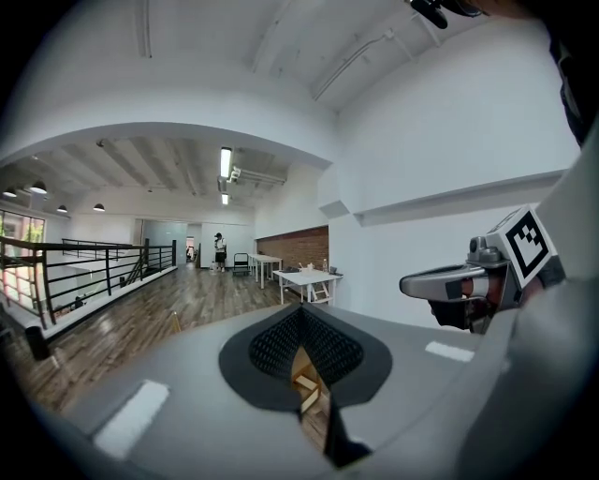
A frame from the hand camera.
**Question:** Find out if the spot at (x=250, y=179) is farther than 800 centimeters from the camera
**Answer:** nope

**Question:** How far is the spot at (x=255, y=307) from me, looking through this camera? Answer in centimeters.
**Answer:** 229.9 centimeters

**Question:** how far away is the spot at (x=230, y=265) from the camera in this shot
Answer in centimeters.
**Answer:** 551.4 centimeters

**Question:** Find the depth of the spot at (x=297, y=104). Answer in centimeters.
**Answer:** 140.1 centimeters

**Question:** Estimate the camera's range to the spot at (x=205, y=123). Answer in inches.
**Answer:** 35.8 inches

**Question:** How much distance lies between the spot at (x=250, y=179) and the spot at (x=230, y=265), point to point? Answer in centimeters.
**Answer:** 385.0 centimeters

